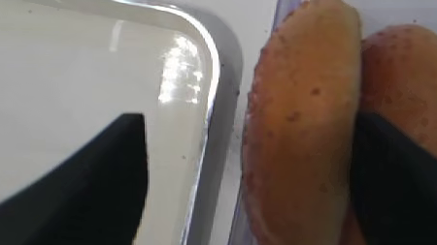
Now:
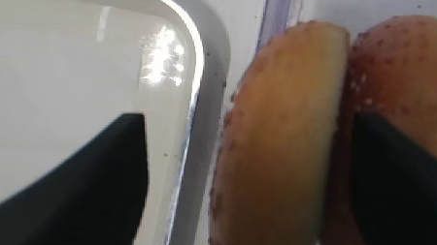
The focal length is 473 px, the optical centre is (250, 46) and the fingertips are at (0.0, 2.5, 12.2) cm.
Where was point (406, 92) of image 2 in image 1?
[390, 85]
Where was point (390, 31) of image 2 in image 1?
[382, 37]
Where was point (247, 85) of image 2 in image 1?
[265, 68]
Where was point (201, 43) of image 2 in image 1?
[217, 54]
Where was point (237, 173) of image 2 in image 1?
[263, 152]
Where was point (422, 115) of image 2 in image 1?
[403, 104]
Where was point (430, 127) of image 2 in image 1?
[409, 114]
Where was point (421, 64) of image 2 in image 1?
[404, 62]
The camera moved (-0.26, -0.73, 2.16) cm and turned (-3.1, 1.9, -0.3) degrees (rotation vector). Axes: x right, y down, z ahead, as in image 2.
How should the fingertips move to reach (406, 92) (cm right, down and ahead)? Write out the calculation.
In image 1: (390, 85)
Lens distortion: small
Corrected for the turn = (390, 85) rotated by (3.1, -1.9, 0.3) degrees = (373, 60)
Disparity in x = 373 − 406 = -33 px
Pixels from centre = 373 − 250 = 123 px
Depth = (focal length × move right − pixels from centre × move ahead) ÷ disparity = (473 × (-0.26) − 123 × 2.16) ÷ (-33) = (-122.98 − 265.68) ÷ (-33) = -388.66 ÷ (-33) = 11.8 cm
Right of the camera = (x − centre x) × depth ÷ focal length = (406 − 250) × 11.8 ÷ 473 = 3.9 cm
Down from the camera = (y − centre y) × depth ÷ focal length = (92 − 46) × 11.8 ÷ 473 = 1.1 cm
Offset = (right, down, depth) − fingertips = (3.9, 1.1, 11.8) − (0.0, 2.5, 12.2) = (3.9, -1.4, -0.4) cm
If I closed now, would that point be between the fingertips? maybe
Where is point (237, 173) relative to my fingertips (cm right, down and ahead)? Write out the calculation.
In image 1: (263, 152)
Lens distortion: small
Corrected for the turn = (263, 152) rotated by (3.1, -1.9, 0.3) degrees = (247, 125)
Disparity in y = 125 − 173 = -48 px
Pixels from centre = 125 − 46 = 79 px
Depth = (focal length × move down − pixels from centre × move ahead) ÷ disparity = (473 × (-0.73) − 79 × 2.16) ÷ (-48) = (-345.29 − 170.64) ÷ (-48) = -515.93 ÷ (-48) = 10.7 cm
Right of the camera = (x − centre x) × depth ÷ focal length = (237 − 250) × 10.7 ÷ 473 = -0.3 cm
Down from the camera = (y − centre y) × depth ÷ focal length = (173 − 46) × 10.7 ÷ 473 = 2.9 cm
Offset = (right, down, depth) − fingertips = (-0.3, 2.9, 10.7) − (0.0, 2.5, 12.2) = (-0.3, 0.4, -1.5) cm
If I closed now, would that point be between the fingertips? yes
